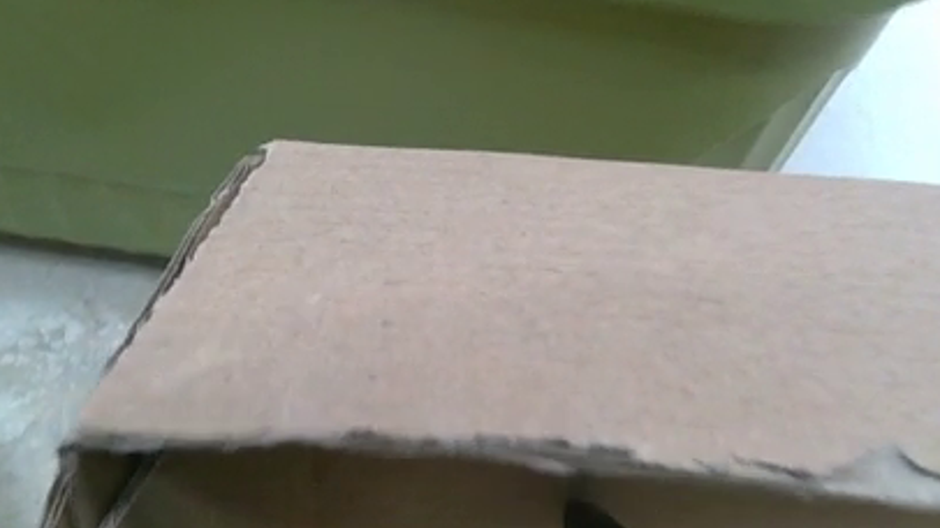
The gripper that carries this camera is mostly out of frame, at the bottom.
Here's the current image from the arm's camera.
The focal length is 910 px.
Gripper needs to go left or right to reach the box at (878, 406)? Right
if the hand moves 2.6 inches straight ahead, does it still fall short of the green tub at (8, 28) Yes
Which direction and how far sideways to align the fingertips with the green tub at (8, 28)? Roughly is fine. Left by 10 centimeters
